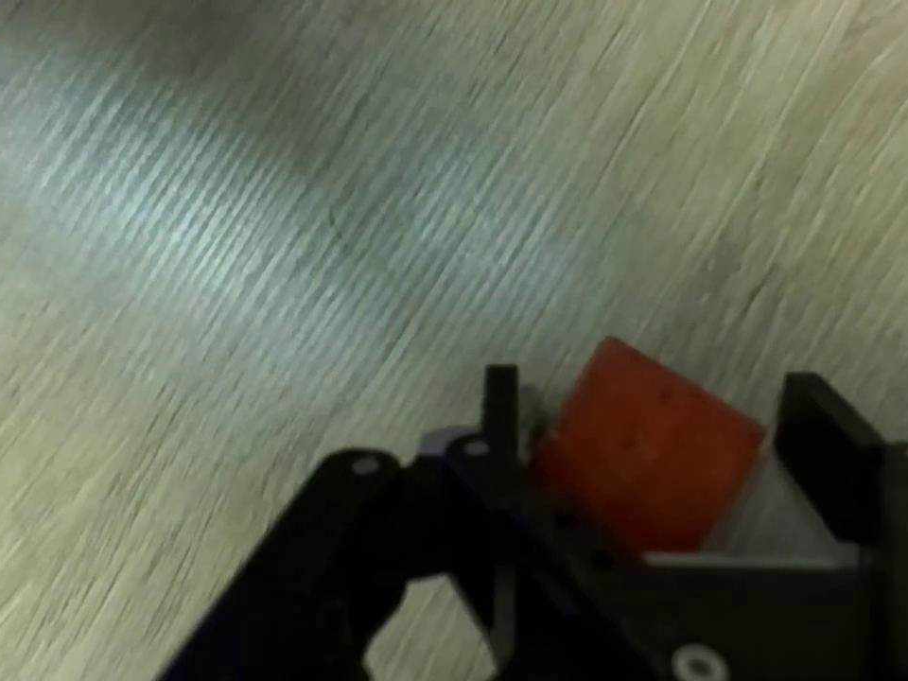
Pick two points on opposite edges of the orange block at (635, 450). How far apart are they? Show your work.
Physical span ≈ 3.9 cm
Edge pixels: (563, 407), (727, 505)
Span in pixels = √((727 - 563)² + (505 - 407)²) = 191 px
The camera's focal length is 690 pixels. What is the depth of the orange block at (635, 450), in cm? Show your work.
Distance from the camera = focal length · physical span / span in pixels = 690 · 3.9 / 191 = 14.1 cm
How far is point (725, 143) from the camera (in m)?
0.186
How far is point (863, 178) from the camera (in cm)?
18.4
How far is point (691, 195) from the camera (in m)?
0.186
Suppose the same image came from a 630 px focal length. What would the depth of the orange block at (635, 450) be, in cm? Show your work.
Distance from the camera = focal length · physical span / span in pixels = 630 · 3.9 / 191 = 12.9 cm
